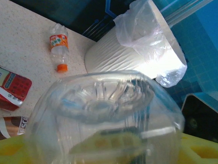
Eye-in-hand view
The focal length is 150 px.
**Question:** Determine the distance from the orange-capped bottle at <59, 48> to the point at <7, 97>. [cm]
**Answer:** Looks like 22.0 centimeters.

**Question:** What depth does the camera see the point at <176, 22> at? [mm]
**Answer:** 695 millimeters from the camera.

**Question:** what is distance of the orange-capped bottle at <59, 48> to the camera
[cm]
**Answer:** It's about 43.4 centimeters away.

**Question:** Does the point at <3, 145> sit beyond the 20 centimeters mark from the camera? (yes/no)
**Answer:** No

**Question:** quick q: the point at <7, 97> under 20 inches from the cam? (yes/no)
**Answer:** Yes

